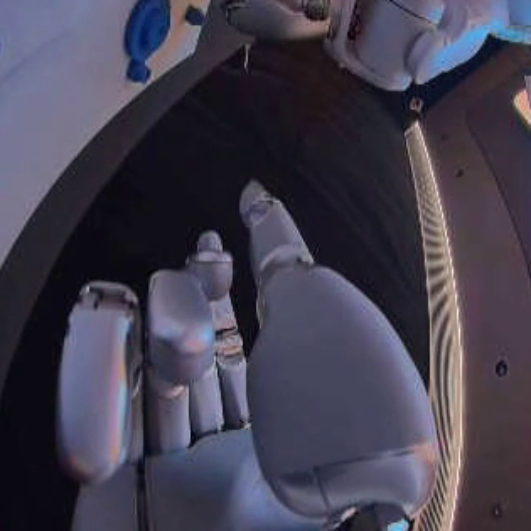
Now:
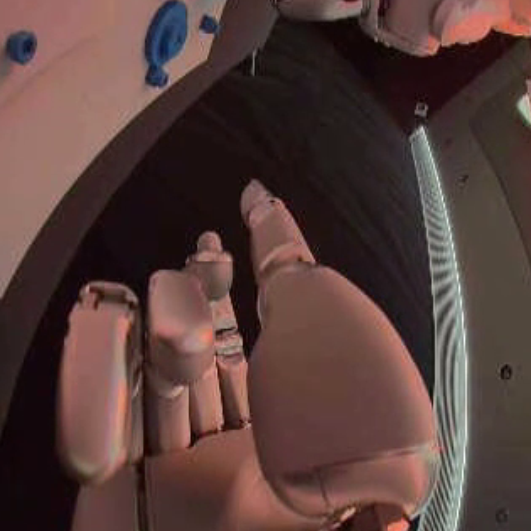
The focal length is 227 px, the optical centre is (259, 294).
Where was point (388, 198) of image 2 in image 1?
[383, 193]
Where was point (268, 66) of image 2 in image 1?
[260, 60]
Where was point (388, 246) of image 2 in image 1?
[383, 242]
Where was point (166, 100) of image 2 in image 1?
[149, 96]
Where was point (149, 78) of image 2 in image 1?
[130, 73]
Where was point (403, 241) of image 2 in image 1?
[398, 237]
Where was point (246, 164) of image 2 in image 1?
[243, 162]
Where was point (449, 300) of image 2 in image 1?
[444, 296]
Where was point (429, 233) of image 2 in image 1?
[423, 229]
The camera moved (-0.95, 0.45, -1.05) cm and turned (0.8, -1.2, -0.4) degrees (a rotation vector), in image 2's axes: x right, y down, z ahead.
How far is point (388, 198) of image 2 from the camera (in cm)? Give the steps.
Same point in image 1: (383, 193)
Lens distortion: too large to triangulate
Depth ≈ 143.4 cm
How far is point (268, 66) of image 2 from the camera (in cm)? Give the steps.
Same point in image 1: (260, 60)
Lens distortion: small
With the camera's turn undone = (260, 60) rotated by (-0.8, 1.2, 0.4) degrees = (266, 66)
Parallax in x = 266 - 268 = -2 px, too small to triangulate
Depth ≈ 113.3 cm
